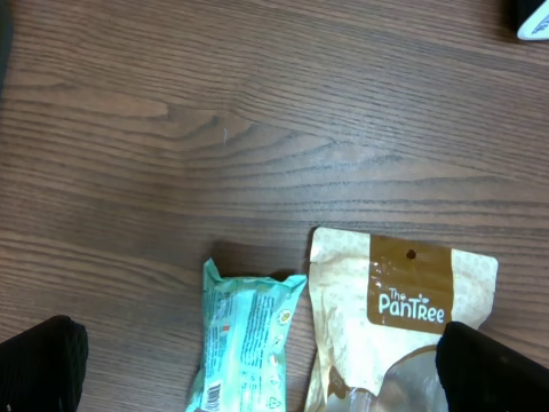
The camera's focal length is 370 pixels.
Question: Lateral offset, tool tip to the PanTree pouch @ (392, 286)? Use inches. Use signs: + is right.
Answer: 3.9

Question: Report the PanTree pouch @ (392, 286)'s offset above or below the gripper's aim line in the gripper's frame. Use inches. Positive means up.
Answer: -4.0

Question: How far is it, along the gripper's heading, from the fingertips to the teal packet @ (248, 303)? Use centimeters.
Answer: 13.8

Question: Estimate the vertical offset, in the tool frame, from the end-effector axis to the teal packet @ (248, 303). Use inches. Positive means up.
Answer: -4.2

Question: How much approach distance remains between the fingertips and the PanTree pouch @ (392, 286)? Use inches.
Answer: 5.9

